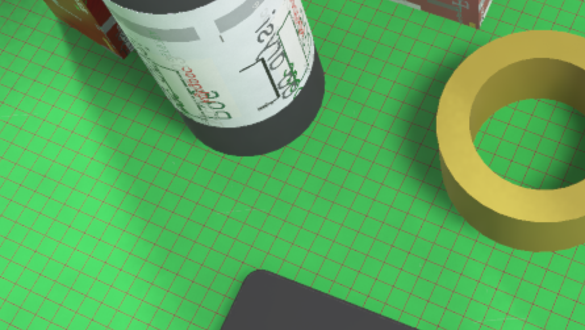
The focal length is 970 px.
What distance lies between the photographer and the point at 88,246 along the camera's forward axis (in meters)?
0.57

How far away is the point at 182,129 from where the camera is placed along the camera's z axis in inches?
23.03

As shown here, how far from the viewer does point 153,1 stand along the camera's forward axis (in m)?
0.42

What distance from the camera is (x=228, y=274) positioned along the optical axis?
0.54 m

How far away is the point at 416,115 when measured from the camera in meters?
0.56
